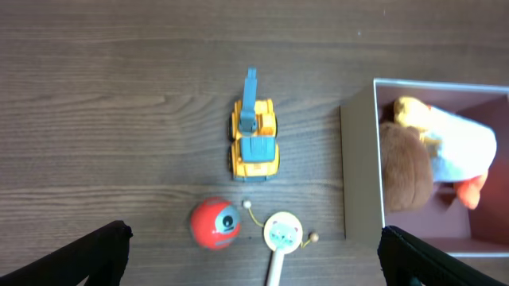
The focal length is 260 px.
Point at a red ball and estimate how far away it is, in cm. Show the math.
Pixel: (215, 217)
Edges: (197, 242), (233, 206)
Apparent size = sqrt((233 - 197)^2 + (242 - 206)^2) = 51 px
Actual size ≈ 5.6 cm
Distance = focal length * actual size / apparent size = 260 * 5.6 / 51 = 28.5 cm
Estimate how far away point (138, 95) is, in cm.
35.5
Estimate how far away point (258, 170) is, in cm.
30.8
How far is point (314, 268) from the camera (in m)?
0.337
